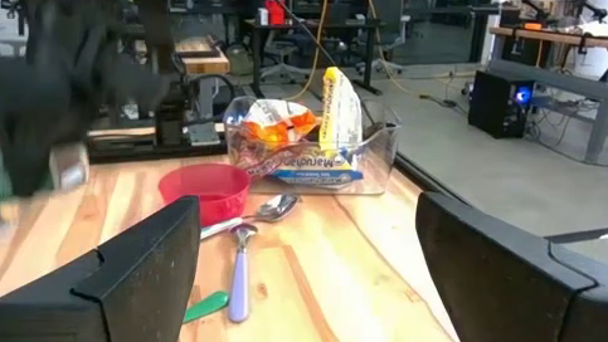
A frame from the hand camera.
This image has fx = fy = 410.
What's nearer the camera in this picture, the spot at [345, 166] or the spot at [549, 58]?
the spot at [345, 166]
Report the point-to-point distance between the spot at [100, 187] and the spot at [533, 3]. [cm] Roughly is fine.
364 centimetres
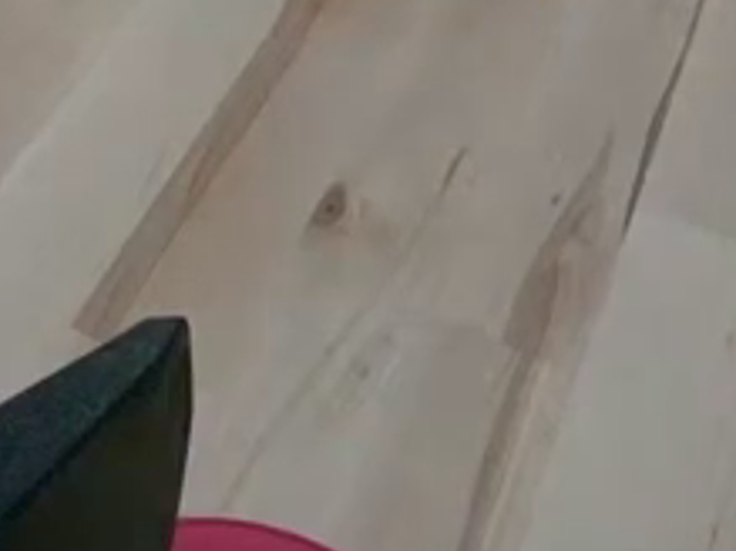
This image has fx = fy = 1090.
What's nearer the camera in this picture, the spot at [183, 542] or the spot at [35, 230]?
the spot at [183, 542]
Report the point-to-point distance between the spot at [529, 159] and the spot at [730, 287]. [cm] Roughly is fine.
7 centimetres
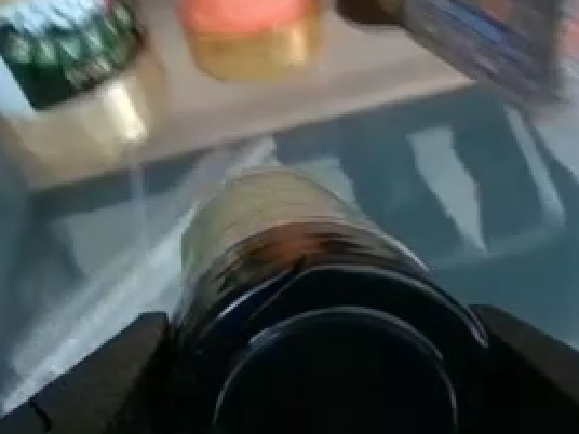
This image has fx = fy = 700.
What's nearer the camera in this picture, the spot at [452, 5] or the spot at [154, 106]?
the spot at [452, 5]
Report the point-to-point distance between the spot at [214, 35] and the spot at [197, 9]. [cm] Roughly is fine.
1 centimetre
